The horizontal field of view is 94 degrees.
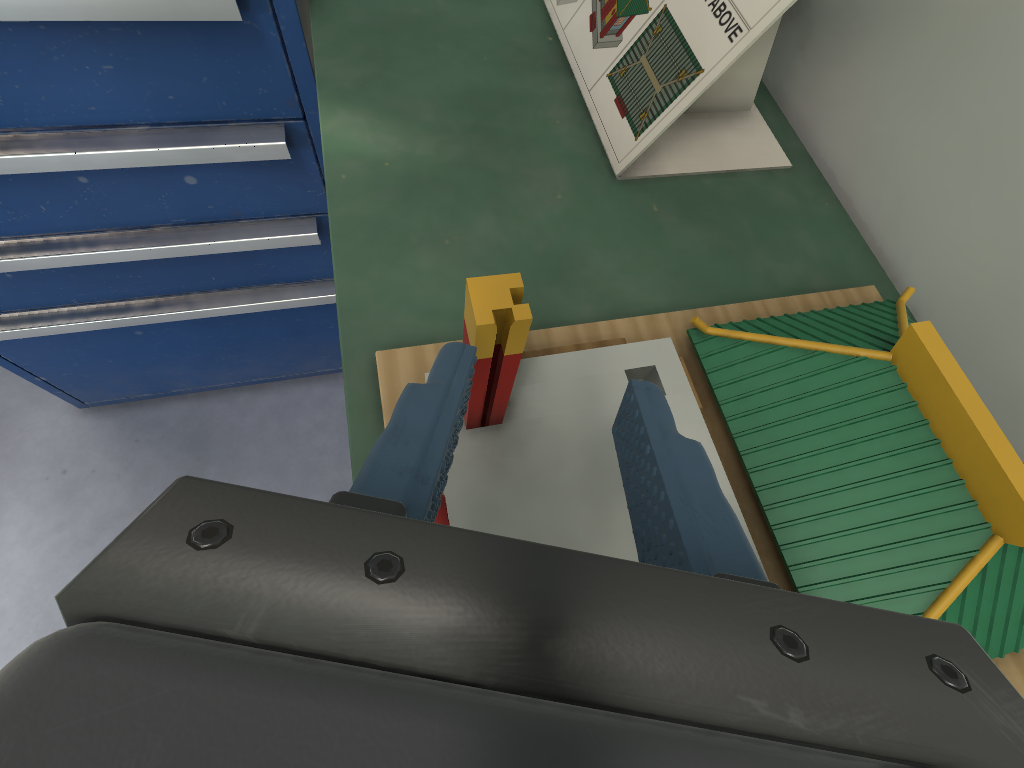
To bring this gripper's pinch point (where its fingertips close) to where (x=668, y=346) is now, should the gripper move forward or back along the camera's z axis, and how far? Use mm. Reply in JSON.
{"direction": "forward", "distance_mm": 178}

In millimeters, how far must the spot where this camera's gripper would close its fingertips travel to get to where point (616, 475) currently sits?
154

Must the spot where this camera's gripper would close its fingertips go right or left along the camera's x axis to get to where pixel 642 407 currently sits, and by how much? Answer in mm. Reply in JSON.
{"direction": "right", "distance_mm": 25}

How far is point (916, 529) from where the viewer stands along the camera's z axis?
0.27 metres

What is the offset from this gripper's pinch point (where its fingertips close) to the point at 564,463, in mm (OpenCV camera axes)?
(20, 46, 134)

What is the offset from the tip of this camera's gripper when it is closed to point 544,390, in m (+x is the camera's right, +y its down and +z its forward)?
(0.010, 0.003, 0.153)

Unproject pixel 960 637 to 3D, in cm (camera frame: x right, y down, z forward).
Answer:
(6.1, 3.5, 6.6)

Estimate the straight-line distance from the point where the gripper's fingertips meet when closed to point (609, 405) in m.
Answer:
0.16

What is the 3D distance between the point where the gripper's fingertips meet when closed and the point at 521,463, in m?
0.14

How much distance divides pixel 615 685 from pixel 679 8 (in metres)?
0.52

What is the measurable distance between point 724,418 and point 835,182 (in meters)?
0.34

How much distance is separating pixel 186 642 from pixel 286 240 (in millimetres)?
780

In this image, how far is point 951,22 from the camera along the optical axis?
379 mm

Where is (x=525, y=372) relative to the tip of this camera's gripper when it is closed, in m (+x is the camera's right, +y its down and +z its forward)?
(-0.002, -0.009, 0.157)

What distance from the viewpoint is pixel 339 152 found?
0.42 m

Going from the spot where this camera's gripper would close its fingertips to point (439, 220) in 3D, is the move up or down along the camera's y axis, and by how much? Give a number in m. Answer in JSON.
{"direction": "up", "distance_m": 0.140}

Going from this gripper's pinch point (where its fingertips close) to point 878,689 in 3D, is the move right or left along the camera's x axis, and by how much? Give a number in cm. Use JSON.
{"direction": "right", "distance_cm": 3.2}

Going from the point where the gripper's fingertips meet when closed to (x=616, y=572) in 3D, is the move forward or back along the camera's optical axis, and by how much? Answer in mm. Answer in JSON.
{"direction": "back", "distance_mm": 89}

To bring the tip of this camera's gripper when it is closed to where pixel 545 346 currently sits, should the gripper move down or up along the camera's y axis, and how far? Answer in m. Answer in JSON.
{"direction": "up", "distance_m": 0.029}

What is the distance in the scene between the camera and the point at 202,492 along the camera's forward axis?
62 millimetres
